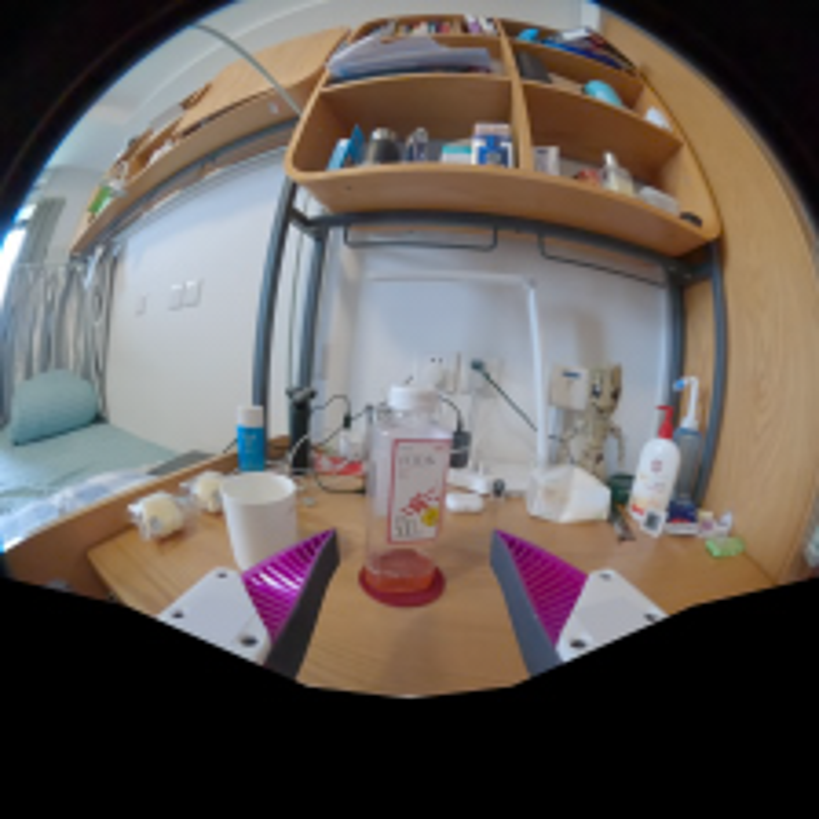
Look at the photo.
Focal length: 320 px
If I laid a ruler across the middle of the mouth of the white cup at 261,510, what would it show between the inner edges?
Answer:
roughly 73 millimeters
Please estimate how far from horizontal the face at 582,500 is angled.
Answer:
roughly 75°
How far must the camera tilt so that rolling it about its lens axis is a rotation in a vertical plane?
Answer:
roughly 9°
